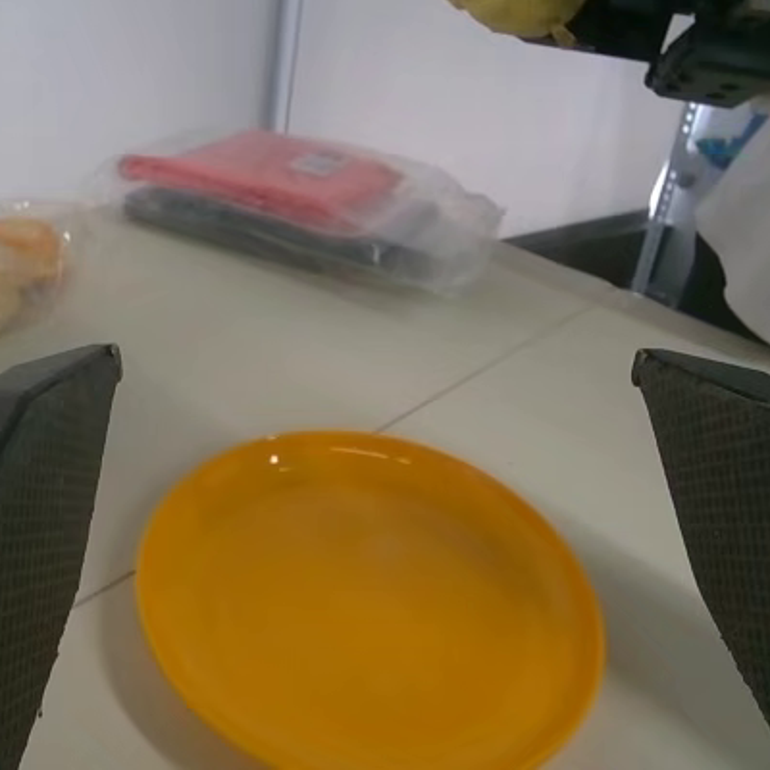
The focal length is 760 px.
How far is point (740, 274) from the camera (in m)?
0.667
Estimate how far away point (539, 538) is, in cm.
36.6
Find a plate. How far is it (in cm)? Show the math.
Location: (359, 605)
Edge pixels: (139, 601), (595, 601)
Size in pixels = 595 - 139 = 456 px
True size ~ 19.3 cm
Distance = focal length * true size / size in pixels = 760 * 19.3 / 456 = 32.2 cm
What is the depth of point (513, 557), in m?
0.368
